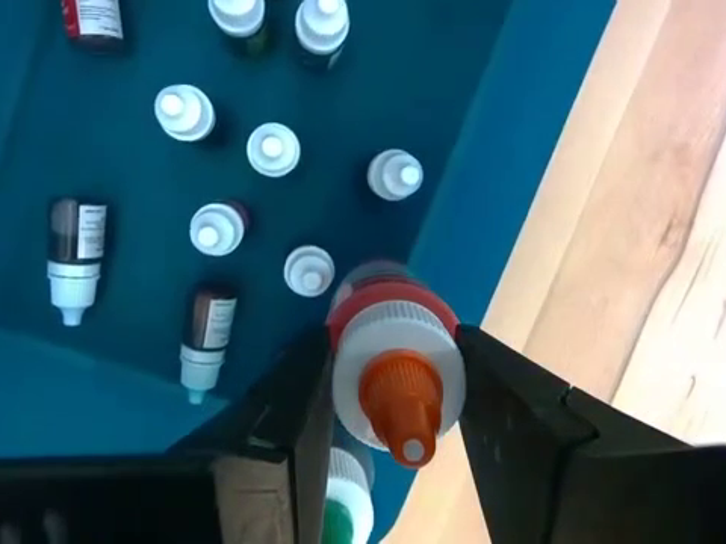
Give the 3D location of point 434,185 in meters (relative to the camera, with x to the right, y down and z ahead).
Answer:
(0.030, -0.037, 0.208)

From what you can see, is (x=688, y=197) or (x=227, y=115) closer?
(x=227, y=115)

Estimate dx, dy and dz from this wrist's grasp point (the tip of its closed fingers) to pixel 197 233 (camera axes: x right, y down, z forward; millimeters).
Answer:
(-65, -31, 56)

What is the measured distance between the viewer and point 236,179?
195mm

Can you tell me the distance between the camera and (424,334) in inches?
3.67

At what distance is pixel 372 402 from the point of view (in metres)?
0.088

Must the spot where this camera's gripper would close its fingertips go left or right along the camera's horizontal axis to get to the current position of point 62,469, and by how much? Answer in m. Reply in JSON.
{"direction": "left", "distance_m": 0.030}

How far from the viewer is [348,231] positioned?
206 mm

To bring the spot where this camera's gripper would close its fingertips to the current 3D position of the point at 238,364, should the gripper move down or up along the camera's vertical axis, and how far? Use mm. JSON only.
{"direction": "down", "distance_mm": 21}

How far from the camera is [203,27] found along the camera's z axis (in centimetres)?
18.4

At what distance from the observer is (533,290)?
0.227 m

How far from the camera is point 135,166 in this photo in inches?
7.42

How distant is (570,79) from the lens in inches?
5.92

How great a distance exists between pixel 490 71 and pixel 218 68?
0.359 feet

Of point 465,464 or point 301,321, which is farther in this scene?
point 465,464

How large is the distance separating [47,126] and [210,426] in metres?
0.171

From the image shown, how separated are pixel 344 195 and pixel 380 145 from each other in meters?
0.025

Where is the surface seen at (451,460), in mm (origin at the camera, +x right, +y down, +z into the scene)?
(42, 90, 235)

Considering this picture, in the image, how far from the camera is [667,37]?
0.712 feet

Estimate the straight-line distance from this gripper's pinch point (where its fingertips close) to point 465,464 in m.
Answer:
0.153

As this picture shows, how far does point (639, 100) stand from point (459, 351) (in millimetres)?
187

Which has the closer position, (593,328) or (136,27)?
(136,27)

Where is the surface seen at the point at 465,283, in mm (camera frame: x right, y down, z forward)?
(36, 4, 174)

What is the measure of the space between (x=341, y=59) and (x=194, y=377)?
13.8 cm

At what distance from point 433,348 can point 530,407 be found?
26mm
